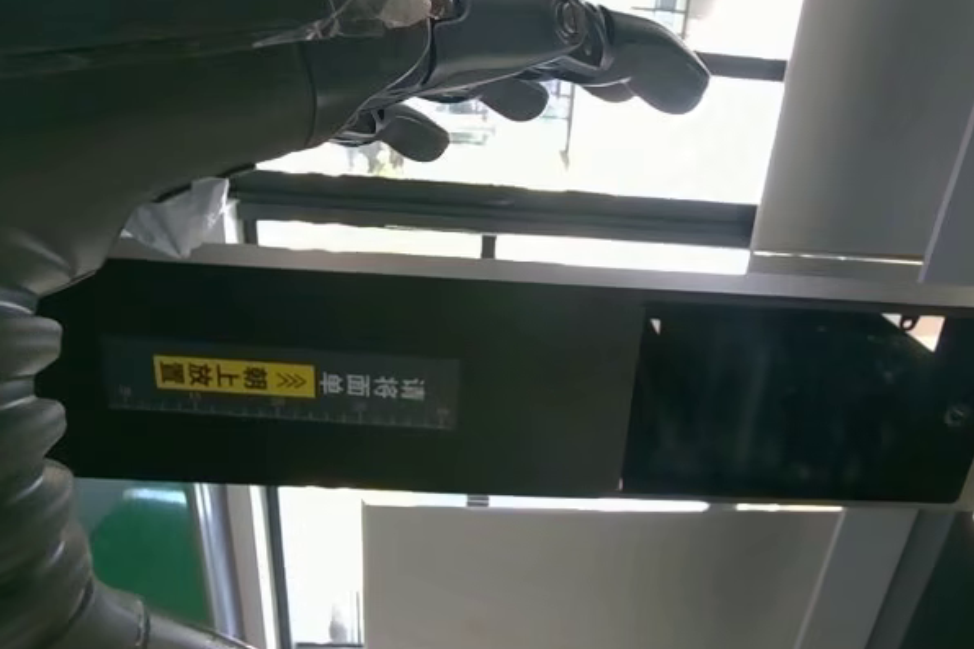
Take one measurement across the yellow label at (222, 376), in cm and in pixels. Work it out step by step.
Physical span: about 9.3 cm
Opposite edges: (155, 372), (314, 382)
Span in the image = sqrt((314 - 155)^2 + (382 - 372)^2) = 159 px
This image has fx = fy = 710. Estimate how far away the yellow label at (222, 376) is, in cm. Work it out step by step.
Depth = focal length * physical span / span in the image = 710 * 9.3 / 159 = 41.5 cm
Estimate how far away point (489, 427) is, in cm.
43.4
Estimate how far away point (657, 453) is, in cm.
44.8
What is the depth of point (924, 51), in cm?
236.4
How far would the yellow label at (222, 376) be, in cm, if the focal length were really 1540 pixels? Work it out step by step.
Depth = focal length * physical span / span in the image = 1540 * 9.3 / 159 = 90.1 cm
